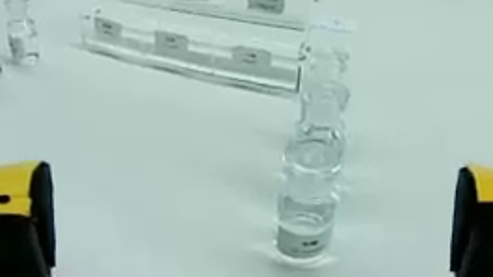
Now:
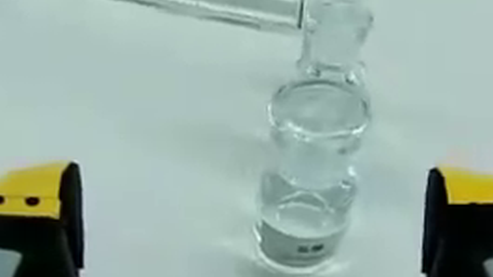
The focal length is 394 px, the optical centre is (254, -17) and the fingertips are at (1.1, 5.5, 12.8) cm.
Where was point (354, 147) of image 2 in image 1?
[333, 179]
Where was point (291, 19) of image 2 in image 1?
[290, 85]
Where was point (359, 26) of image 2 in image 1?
[341, 100]
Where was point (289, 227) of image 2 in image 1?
[296, 228]
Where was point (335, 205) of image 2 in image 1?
[323, 216]
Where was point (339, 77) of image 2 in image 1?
[326, 134]
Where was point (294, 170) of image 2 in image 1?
[298, 192]
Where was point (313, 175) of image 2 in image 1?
[310, 195]
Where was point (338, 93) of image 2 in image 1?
[323, 147]
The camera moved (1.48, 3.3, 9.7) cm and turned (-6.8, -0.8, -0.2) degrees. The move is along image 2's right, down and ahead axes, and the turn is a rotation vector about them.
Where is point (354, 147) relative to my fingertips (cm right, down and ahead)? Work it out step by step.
Same point in image 1: (333, 179)
Lens distortion: too large to triangulate
Depth ≈ 13.4 cm
Right of the camera ≈ 3.7 cm
Down from the camera ≈ 6.1 cm
Offset = (right, down, depth) − fingertips = (3.7, 6.1, 13.4) − (1.1, 5.5, 12.8) = (2.6, 0.6, 0.6) cm
Is that point where the fingertips would close? maybe
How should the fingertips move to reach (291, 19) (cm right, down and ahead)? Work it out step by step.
Same point in image 1: (290, 85)
Lens distortion: too large to triangulate
Depth ≈ 39.0 cm
Right of the camera = (x − centre x) × depth / focal length = (291 − 254) × 39.0 / 394 = 3.7 cm
Down from the camera = (y − centre y) × depth / focal length = (19 − (-17)) × 39.0 / 394 = 3.6 cm
Offset = (right, down, depth) − fingertips = (3.7, 3.6, 39.0) − (1.1, 5.5, 12.8) = (2.6, -1.9, 26.2) cm
Is that point where the fingertips would close? no
